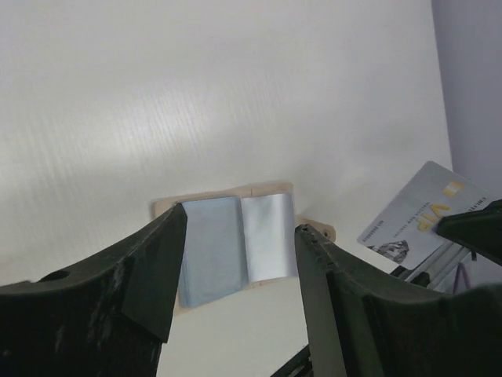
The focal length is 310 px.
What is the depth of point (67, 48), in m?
0.224
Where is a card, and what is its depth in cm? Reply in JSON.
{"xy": [401, 235], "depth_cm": 23.4}
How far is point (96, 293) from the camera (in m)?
0.067
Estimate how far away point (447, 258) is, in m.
0.593
